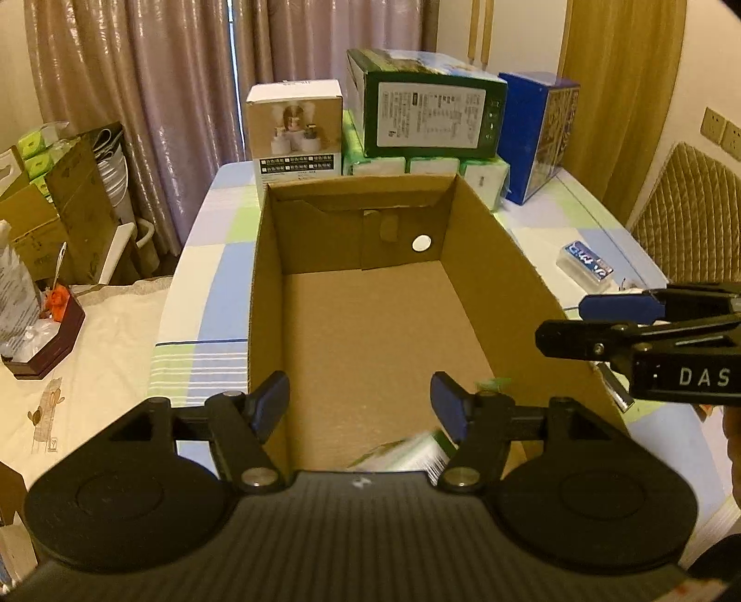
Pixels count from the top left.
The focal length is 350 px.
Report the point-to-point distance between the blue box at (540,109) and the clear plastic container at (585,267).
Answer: Approx. 25.8cm
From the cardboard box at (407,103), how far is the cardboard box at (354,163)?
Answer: Approx. 11.1cm
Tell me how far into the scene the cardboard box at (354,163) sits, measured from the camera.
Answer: Approx. 45.6cm
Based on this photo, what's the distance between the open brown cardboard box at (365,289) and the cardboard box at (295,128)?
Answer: Approx. 24.6cm
